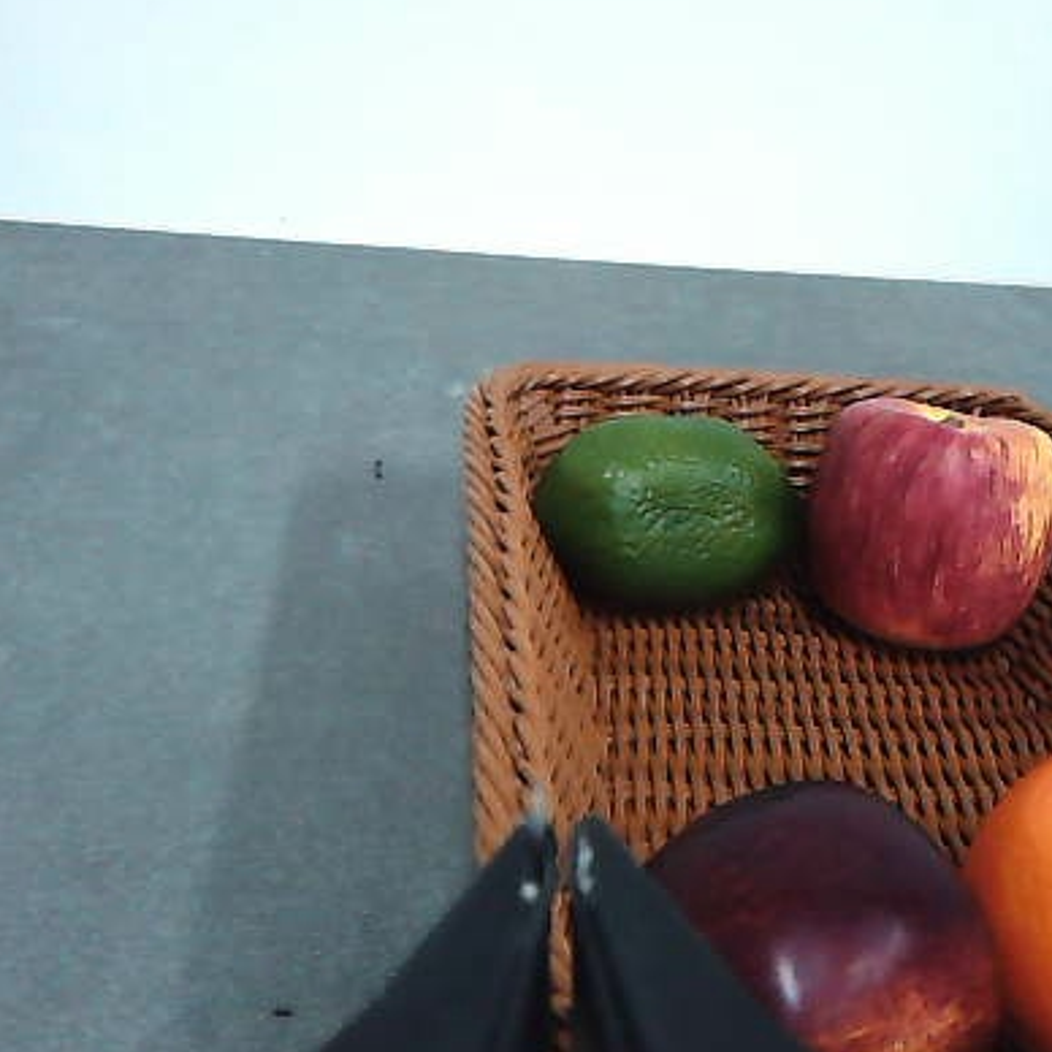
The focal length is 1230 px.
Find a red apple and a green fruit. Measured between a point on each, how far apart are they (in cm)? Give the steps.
Red apple: at (936, 502), depth ≈ 33.7 cm
Green fruit: at (665, 511), depth ≈ 35.1 cm
Offset in the image plane ≈ 7.3 cm
Depth offset = 35.1 - 33.7 = 1.4 cm
Distance = √(offset in the image plane² + depth offset²) = √(7.3² + 1.4²) = 7.4 cm
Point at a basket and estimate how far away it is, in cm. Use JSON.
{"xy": [641, 719], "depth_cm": 33.3}
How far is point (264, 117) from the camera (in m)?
0.68
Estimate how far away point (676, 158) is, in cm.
71.0
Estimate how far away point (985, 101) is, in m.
0.71
